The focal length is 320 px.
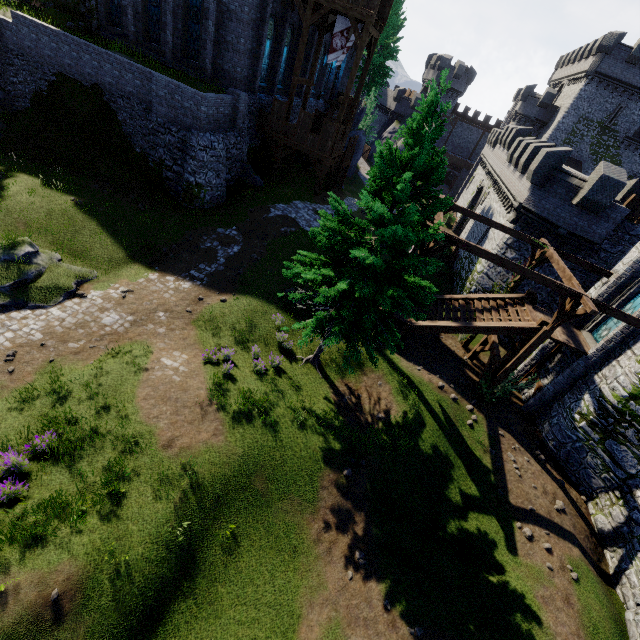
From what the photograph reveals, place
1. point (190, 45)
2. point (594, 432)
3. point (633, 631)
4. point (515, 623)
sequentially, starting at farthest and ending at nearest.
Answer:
point (190, 45), point (594, 432), point (633, 631), point (515, 623)

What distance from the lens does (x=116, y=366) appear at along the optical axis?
12.2 m

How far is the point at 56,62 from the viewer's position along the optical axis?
20.0 metres

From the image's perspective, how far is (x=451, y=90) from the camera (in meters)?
53.5

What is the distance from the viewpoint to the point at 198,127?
19.1 m

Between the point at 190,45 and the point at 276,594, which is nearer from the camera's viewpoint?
the point at 276,594

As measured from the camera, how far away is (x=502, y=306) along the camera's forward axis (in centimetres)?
1716

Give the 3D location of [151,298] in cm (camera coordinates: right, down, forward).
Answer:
(-821, -105, 1559)

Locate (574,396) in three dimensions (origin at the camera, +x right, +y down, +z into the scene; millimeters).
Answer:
(12129, 3646, 15250)

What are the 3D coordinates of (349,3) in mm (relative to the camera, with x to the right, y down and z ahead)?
(1750, -18777, 18984)

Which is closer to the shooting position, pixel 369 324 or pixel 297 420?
pixel 369 324

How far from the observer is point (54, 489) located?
8.38 m

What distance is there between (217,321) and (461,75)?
60463 millimetres

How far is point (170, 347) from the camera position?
13.7 m

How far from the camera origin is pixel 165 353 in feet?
43.7

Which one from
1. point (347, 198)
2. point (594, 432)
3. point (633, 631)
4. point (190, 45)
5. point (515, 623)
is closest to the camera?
point (515, 623)

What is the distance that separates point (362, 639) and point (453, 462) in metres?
6.95

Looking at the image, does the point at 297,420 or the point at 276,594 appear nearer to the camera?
the point at 276,594

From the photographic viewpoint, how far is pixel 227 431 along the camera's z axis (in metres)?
11.0

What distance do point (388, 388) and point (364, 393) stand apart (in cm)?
118

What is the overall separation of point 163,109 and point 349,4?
41.7ft

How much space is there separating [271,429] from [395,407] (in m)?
5.77

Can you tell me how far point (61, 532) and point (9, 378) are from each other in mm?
6571
